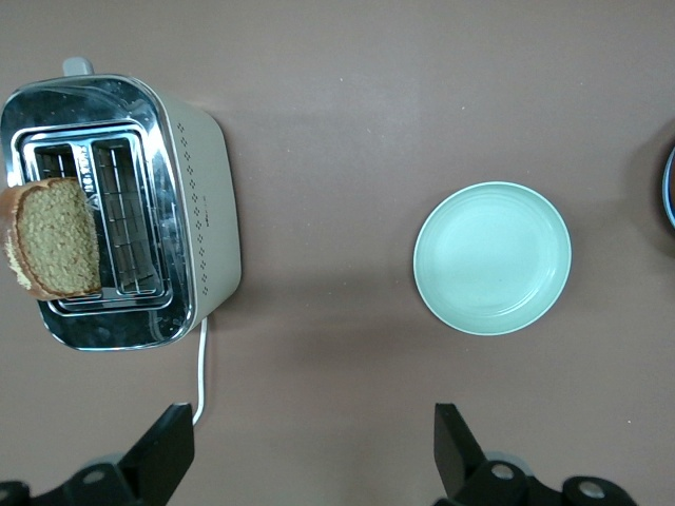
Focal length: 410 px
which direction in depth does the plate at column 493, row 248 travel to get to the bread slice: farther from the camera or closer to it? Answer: closer
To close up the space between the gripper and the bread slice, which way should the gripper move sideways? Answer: left
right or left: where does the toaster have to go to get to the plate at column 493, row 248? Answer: right
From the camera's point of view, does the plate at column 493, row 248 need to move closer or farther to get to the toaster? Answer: closer
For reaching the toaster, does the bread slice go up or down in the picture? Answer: up
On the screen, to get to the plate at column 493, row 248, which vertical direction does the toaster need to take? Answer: down
